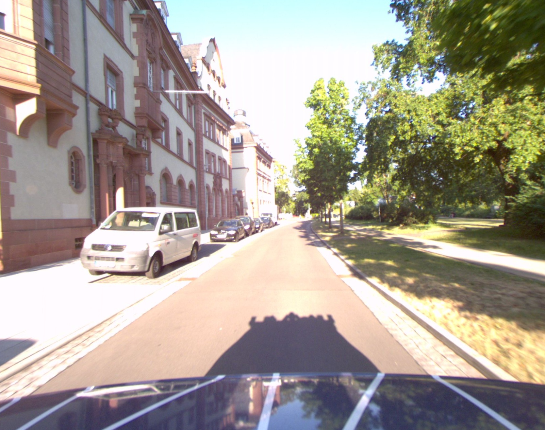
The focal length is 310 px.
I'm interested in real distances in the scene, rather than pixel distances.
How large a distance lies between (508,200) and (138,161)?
18998 mm

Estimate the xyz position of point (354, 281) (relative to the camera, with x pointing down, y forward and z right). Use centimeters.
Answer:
(225, 1043, 279)

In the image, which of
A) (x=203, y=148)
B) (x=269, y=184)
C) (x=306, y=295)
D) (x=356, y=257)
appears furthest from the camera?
(x=269, y=184)

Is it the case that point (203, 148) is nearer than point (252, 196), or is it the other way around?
point (203, 148)

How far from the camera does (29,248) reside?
968 cm

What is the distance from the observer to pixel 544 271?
946 cm

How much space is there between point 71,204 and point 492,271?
50.4 feet

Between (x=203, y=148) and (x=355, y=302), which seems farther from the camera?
(x=203, y=148)

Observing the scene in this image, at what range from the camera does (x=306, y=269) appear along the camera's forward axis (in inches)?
535

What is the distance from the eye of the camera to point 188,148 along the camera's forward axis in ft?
99.4

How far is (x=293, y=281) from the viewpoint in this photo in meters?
11.0

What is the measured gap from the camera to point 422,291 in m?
8.47

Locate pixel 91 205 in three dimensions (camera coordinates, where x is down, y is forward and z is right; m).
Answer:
(-0.39, 12.96, -7.52)

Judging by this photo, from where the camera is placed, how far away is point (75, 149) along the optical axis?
1225 cm

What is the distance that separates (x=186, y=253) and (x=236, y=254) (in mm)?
3726

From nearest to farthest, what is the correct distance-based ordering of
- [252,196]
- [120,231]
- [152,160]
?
[120,231] < [152,160] < [252,196]

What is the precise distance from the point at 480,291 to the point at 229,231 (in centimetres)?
1350

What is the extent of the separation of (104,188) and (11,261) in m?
5.36

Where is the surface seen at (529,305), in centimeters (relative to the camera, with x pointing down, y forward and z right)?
(193, 653, 549)

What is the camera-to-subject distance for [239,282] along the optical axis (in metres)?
8.16

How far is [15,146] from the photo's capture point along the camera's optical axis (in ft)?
30.8

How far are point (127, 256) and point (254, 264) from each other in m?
4.45
